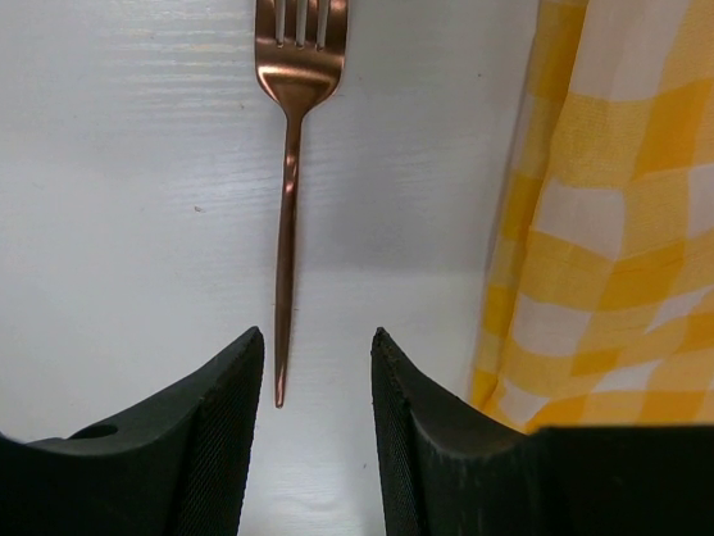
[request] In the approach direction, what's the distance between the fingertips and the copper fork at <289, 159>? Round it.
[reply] About 0.06 m.
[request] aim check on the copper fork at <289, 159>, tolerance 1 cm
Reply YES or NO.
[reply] NO
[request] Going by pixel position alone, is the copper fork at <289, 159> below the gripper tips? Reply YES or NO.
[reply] NO.
